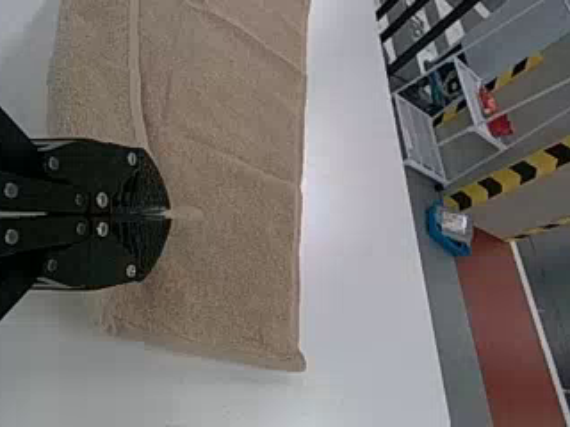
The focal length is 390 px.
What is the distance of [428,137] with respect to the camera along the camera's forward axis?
247.7cm

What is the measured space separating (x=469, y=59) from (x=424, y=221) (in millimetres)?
1204

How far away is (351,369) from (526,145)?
2.156 meters

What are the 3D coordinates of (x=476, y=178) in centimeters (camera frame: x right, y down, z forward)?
(113.4, -20.6, 223.8)

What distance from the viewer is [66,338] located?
0.810 feet

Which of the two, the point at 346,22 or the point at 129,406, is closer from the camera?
the point at 129,406

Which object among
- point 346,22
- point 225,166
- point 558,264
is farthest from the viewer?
point 558,264

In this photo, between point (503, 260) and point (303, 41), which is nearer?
point (303, 41)

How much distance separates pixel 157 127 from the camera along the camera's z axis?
34.3 centimetres

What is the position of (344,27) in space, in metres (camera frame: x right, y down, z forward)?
(0.106, -0.331, 0.679)

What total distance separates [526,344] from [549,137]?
49.68 inches

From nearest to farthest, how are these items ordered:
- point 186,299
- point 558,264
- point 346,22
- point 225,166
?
point 186,299, point 225,166, point 346,22, point 558,264

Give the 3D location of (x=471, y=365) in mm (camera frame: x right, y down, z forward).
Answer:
(922, 755, 1872)

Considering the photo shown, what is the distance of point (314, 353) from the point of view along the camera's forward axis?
351 millimetres

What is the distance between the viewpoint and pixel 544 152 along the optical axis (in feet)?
6.414

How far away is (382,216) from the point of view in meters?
0.503

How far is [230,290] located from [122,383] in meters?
0.105

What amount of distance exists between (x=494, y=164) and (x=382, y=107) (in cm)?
185.4

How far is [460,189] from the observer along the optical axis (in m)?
2.305

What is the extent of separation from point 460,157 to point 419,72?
949mm

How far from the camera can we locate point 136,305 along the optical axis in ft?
0.914

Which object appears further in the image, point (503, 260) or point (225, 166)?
point (503, 260)

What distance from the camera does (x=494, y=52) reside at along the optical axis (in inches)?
93.70
